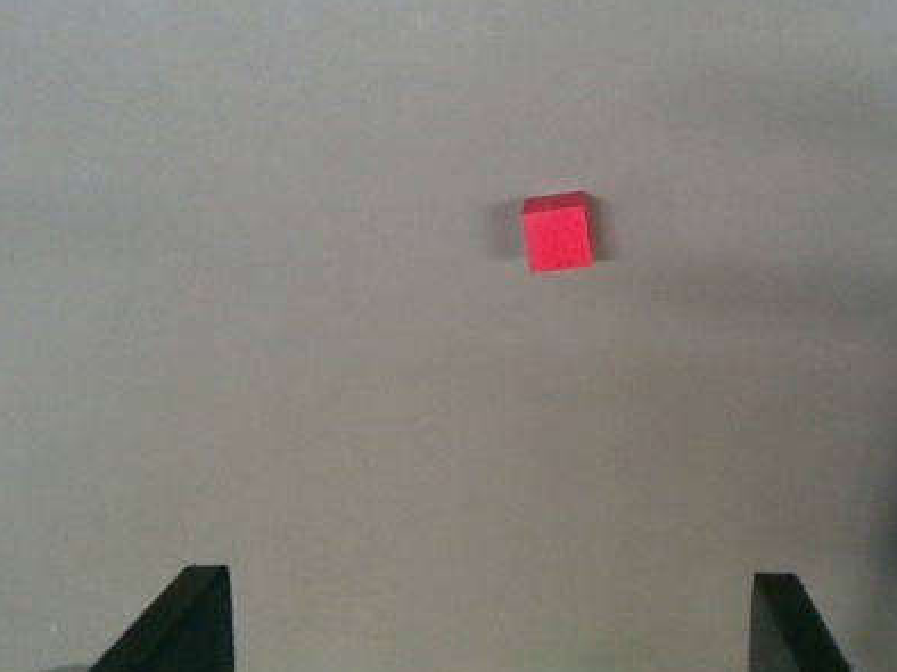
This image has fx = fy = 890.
### How far do you have to raise or lower the gripper, in its own frame, to point straight at the red cube at 554,222? Report lengths in mm.
up: 73

### Compute the distance along the gripper's forward axis from the finger tips to the red cube at 554,222. Report lengths in mm. Number only.
328

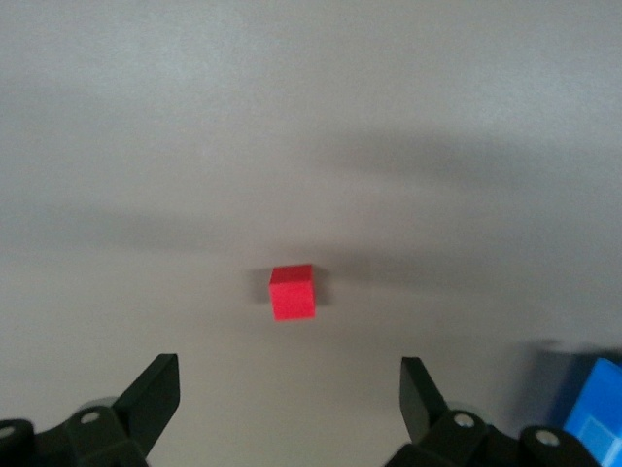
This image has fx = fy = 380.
### How far do you have to raise or lower the gripper, in its own frame, to point straight at the blue bin at 595,420? Report lengths in mm.
down: 102

### Compute the distance along the gripper's forward axis from the finger tips to the red cube at 293,296. Report lengths in mm. Number only.
132

